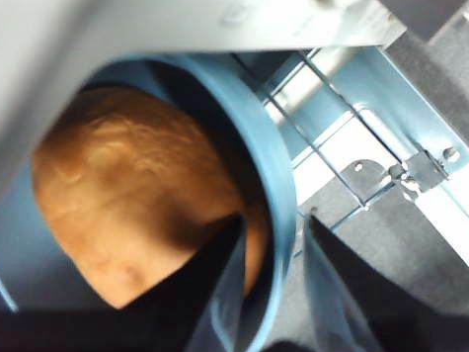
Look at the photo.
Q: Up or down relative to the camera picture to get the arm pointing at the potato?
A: up
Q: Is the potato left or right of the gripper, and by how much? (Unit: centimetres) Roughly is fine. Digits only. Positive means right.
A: -4
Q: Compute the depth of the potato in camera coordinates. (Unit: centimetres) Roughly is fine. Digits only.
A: 12
